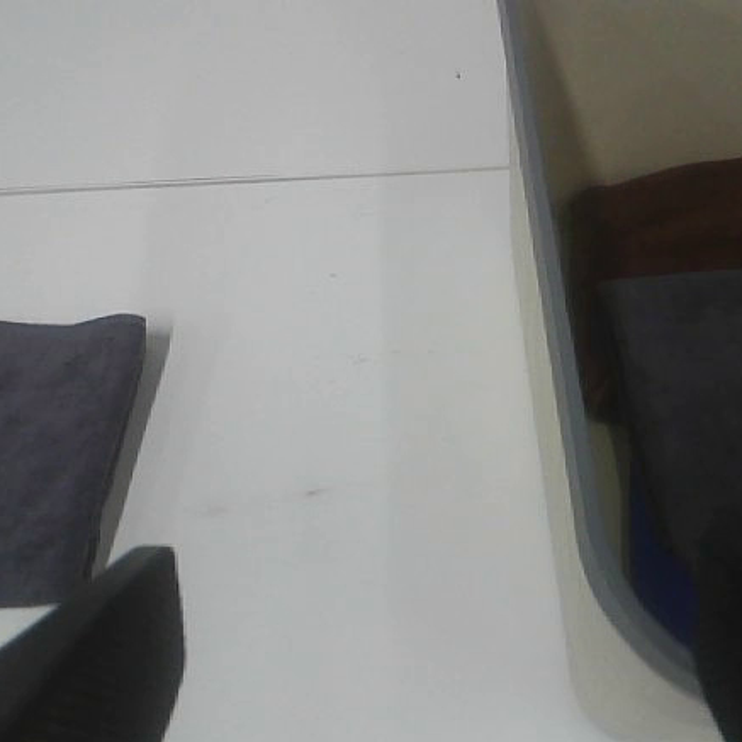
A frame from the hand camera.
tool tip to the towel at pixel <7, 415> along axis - 343 millimetres
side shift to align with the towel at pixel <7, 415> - left 228 millimetres
